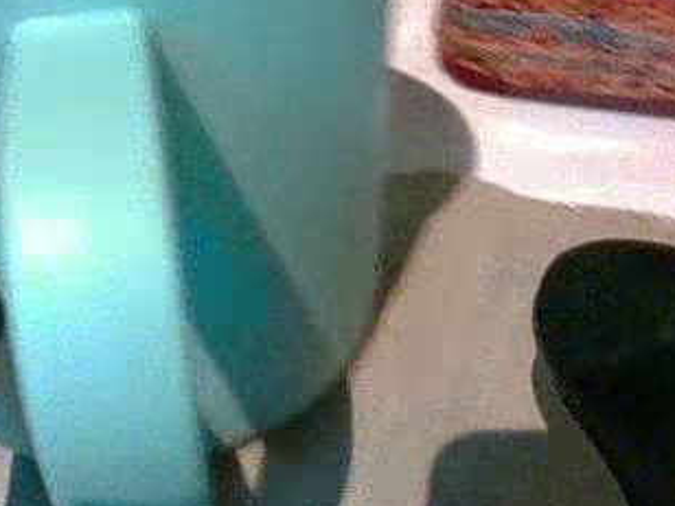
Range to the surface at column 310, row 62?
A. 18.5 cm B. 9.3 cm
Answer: B
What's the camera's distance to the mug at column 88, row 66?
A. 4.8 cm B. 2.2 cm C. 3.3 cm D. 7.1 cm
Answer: D
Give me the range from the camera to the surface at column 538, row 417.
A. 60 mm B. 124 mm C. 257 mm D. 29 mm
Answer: B
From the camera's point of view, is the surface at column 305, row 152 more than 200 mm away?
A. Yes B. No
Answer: B
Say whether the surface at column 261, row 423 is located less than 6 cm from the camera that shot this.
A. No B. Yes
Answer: A
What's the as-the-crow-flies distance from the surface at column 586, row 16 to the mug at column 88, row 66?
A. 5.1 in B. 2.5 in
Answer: A
